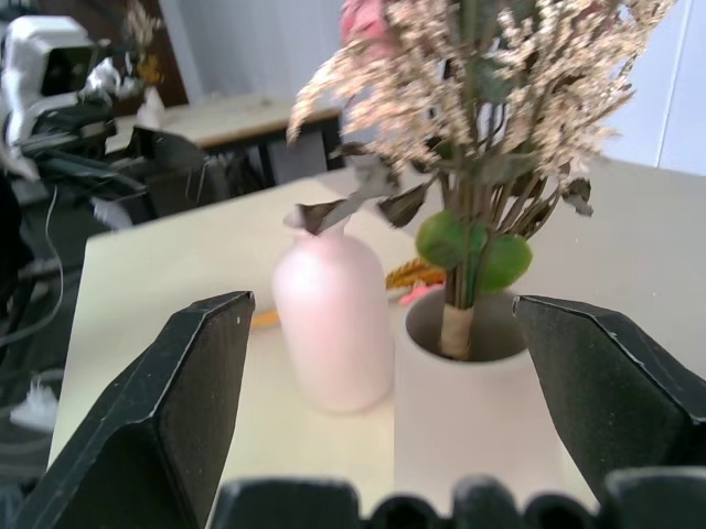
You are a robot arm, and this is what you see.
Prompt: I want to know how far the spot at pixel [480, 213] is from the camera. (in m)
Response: It's about 0.153 meters away.

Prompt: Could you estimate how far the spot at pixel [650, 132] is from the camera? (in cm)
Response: 62.0 centimeters.

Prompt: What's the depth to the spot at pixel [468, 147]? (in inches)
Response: Looks like 5.4 inches.

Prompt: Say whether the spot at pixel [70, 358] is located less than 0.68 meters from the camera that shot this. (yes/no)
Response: yes

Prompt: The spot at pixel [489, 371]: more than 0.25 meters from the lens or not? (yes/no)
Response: no

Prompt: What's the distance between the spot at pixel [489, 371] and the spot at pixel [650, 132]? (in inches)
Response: 25.8 inches

